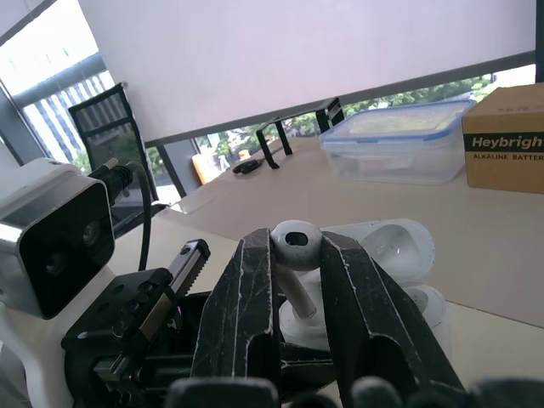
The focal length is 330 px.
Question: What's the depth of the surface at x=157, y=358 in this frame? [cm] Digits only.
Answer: 12.2

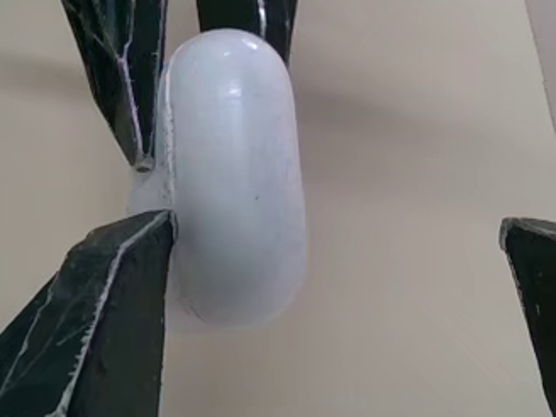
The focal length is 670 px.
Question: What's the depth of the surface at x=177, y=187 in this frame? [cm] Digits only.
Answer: 11.0

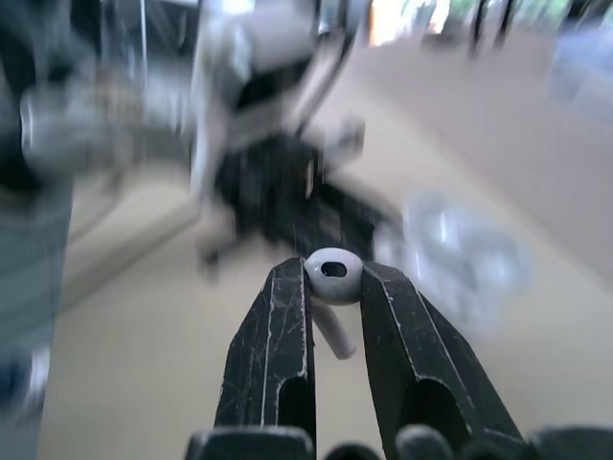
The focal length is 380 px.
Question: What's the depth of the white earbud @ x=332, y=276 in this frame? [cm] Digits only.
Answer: 9.7

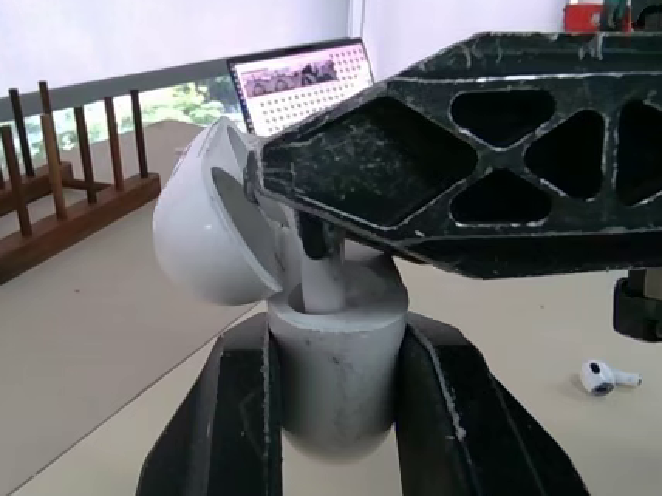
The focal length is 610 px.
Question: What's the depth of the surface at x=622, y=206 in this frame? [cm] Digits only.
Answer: 6.8

